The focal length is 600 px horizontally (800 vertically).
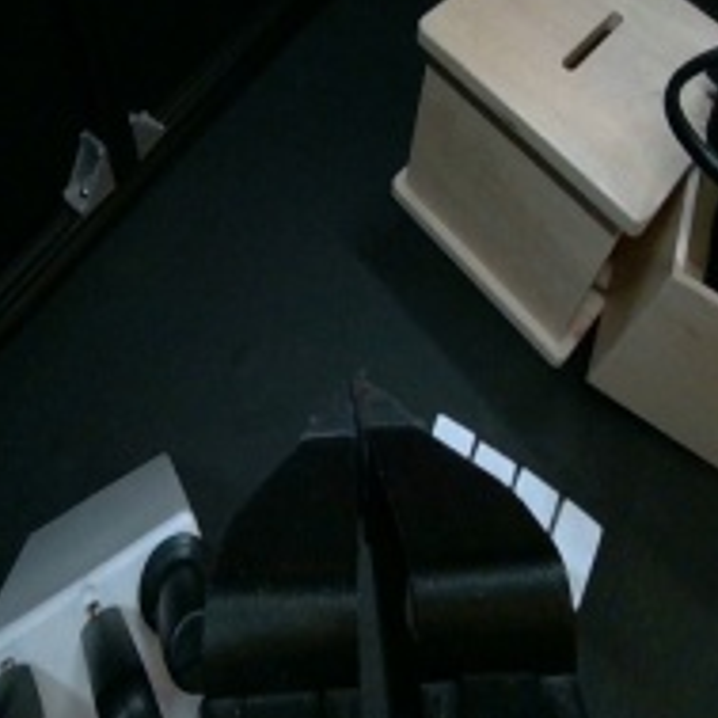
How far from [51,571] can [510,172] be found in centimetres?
26.6

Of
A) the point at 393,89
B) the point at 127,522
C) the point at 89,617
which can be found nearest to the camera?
the point at 89,617

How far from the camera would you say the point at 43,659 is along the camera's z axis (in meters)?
0.162

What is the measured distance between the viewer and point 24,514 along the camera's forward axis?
0.989 feet

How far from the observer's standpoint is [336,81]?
0.450 metres

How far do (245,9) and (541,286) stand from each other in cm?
26.2

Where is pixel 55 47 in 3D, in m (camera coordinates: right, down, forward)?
(-0.162, -0.125, 0.302)

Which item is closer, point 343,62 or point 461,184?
point 461,184

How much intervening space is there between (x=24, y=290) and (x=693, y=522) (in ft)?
1.297

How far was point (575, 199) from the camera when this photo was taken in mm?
309

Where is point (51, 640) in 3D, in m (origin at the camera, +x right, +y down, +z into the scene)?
(-0.085, 0.058, 0.162)

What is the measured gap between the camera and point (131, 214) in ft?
1.250

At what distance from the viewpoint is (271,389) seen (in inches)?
13.58

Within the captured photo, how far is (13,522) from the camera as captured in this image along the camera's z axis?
30.0 centimetres

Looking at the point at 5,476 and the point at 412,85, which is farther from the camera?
the point at 412,85

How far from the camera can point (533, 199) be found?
12.96 inches

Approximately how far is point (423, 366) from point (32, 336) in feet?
0.763

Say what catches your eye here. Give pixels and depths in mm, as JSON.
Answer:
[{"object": "worktop", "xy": [260, 290], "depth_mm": 371}, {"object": "white block", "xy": [66, 643], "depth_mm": 163}]
